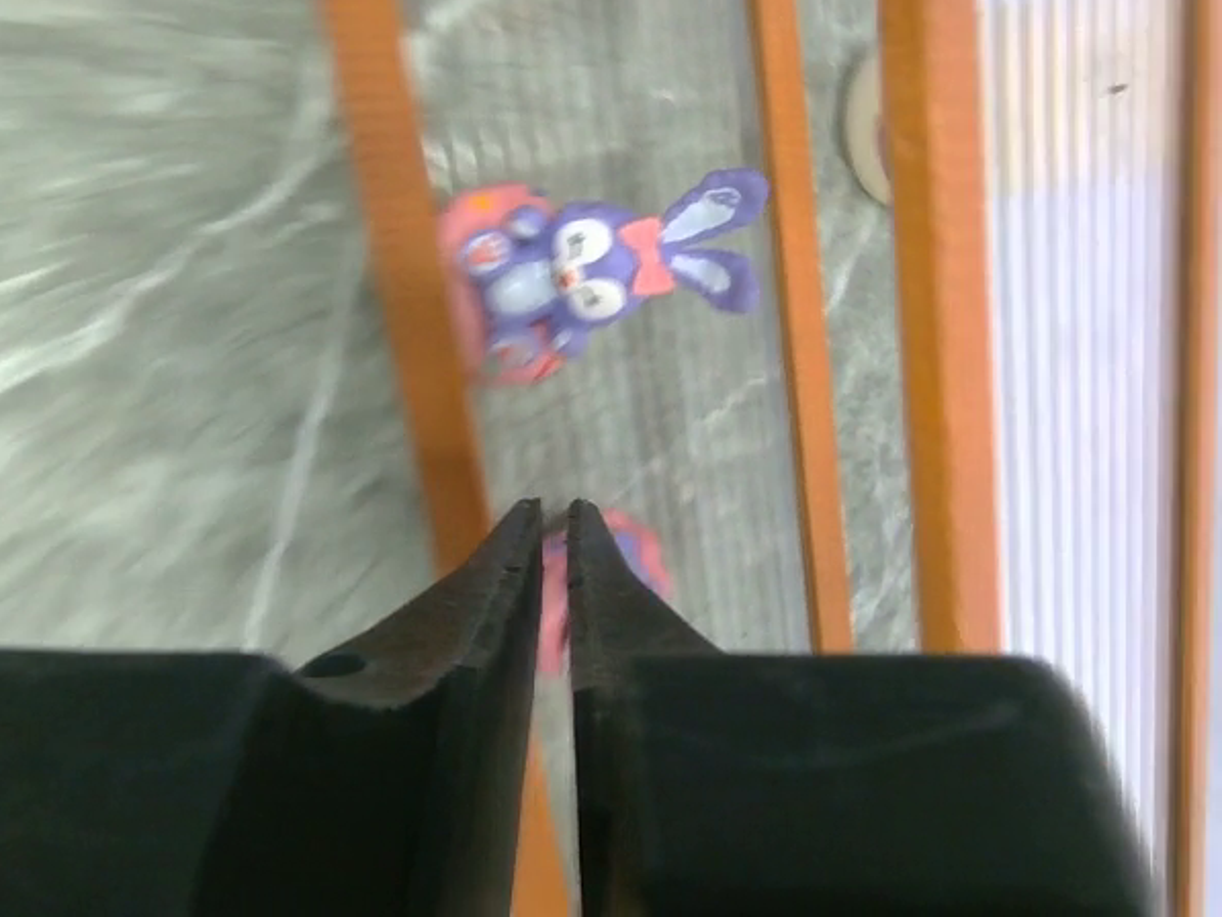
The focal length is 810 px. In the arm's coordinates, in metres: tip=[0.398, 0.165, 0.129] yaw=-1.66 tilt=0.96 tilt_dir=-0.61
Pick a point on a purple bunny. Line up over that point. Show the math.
Purple bunny: pixel (588, 273)
Where the gripper would land: (352, 456)
Error right in the image ≈ 0.053 m
Error up in the image ≈ 0.054 m
Image right, in the arm's axes = (cos(yaw), sin(yaw)) = (cos(-1.66), sin(-1.66)) = (-0.089, -0.996)
Image up, in the arm's axes = (-sin(yaw), cos(yaw)) = (0.996, -0.089)
Move = error right · image right + error up · image up = 0.053 · (-0.089, -0.996) + 0.054 · (0.996, -0.089) = (0.049, -0.058) m
Goal = tip + move = (0.398, 0.165) + (0.049, -0.058) = (0.447, 0.107) m
Distance to move = √(0.049² + (-0.058)²) = 0.076 m
Lined up before moving (within 0.02 m)? 0.076 ≥ 0.02, so no
